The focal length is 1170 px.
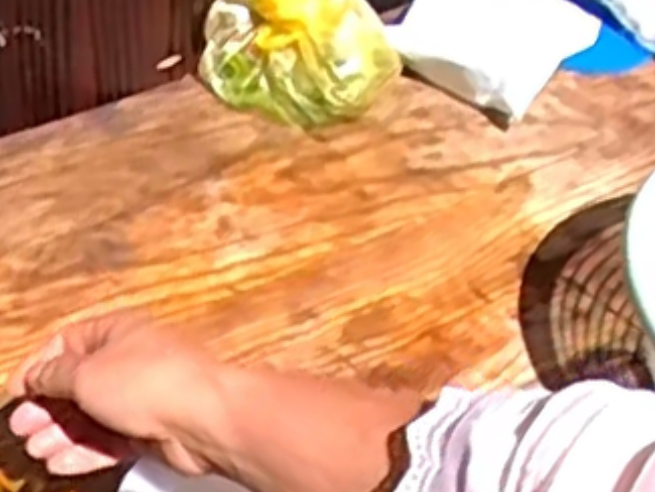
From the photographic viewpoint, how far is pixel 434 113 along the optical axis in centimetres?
106.8

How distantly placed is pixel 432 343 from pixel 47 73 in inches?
16.00

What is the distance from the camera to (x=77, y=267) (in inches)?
34.07

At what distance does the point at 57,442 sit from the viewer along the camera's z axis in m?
0.603

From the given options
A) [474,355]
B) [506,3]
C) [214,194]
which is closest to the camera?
[474,355]

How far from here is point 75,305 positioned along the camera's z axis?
2.757 feet

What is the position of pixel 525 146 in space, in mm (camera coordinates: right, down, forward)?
(179, -91, 1072)

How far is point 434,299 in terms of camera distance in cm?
89.9

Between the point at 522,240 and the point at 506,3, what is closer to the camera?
the point at 522,240

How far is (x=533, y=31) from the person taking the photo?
1.149 m

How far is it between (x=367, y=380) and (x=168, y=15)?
1.223ft

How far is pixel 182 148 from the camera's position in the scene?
98.4 centimetres

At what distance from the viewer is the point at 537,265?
3.111 ft

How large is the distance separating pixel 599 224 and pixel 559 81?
0.191 m

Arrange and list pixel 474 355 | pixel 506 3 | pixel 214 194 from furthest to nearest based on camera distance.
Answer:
pixel 506 3 > pixel 214 194 > pixel 474 355

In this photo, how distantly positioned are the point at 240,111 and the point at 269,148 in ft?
0.146

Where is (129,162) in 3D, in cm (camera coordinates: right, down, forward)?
(-16.5, -7.0, 96.6)

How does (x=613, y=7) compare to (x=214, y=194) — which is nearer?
(x=214, y=194)

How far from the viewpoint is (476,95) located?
106.9cm

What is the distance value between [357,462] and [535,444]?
0.085m

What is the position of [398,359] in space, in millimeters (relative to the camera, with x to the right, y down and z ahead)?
(50, 82, 848)

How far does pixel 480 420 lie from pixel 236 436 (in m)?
0.123

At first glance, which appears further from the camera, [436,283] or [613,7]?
[613,7]
